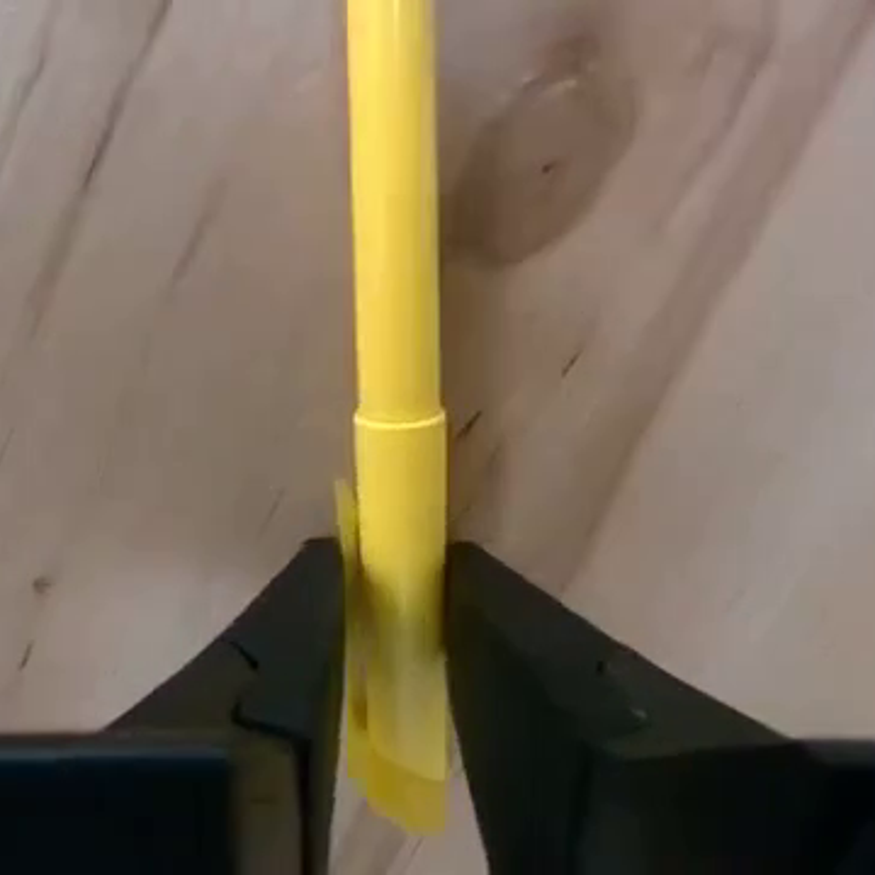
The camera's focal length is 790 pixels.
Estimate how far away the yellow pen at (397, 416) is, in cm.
9.7
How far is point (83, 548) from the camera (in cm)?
10.4
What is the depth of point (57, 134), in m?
0.090
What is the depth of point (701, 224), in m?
0.100
